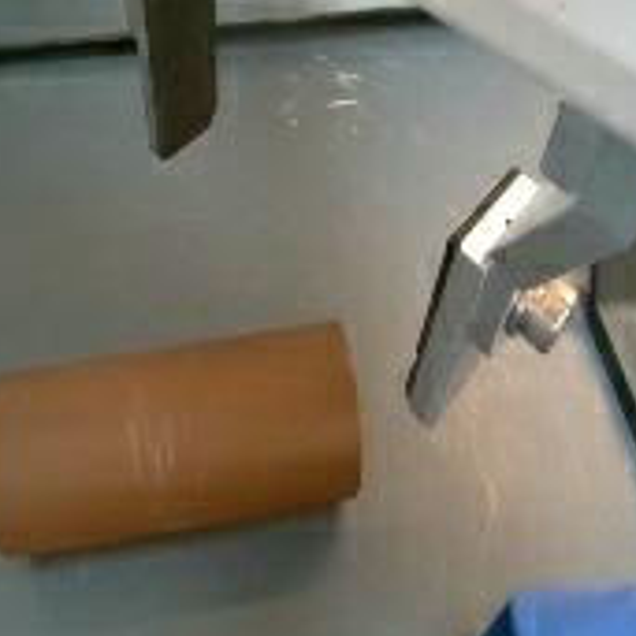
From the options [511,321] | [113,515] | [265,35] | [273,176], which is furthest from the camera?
[265,35]

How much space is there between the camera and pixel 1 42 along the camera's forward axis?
278 millimetres

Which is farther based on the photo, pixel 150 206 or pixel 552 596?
pixel 150 206

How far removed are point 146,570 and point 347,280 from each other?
10.9 centimetres

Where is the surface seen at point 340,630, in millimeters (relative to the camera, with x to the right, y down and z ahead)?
(6, 67, 164)

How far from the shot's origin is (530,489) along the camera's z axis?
18.9 cm

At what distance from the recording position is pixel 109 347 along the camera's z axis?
205mm

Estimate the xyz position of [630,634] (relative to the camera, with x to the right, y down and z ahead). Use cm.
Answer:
(6.2, 4.7, 12.0)

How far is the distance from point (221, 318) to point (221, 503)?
0.072 m

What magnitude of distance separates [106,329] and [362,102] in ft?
0.476

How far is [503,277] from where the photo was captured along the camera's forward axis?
0.359 ft

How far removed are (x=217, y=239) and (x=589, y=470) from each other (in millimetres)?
146

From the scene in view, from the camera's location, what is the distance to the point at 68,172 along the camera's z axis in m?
0.248

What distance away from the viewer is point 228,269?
226 mm

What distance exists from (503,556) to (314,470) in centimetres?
6.5

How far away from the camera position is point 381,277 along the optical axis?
9.01 inches

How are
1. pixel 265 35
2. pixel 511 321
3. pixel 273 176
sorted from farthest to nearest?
1. pixel 265 35
2. pixel 273 176
3. pixel 511 321

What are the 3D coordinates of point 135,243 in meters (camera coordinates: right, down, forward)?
(-0.073, -0.023, 0.230)

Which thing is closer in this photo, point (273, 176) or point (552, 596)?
point (552, 596)

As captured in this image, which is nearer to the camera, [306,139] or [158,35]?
[158,35]

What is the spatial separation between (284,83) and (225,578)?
0.185 meters

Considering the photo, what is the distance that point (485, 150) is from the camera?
0.880 ft

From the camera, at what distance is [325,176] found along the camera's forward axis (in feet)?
0.835
